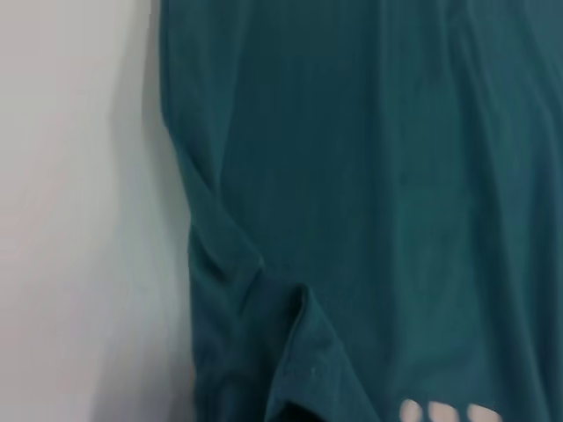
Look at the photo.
[request] Tell me the distance between the spot at pixel (542, 252) and the spot at pixel (240, 272).
[A] 22 inches [B] 11 inches
[reply] B
[request] Depth to the spot at pixel (409, 303), please.
[A] 28 inches [B] 3 inches [C] 6 inches [D] 13 inches
[reply] D
[request] How far away does the spot at pixel (368, 235) sit from the point where this was shot?
[A] 3 inches [B] 13 inches [C] 25 inches [D] 7 inches
[reply] B
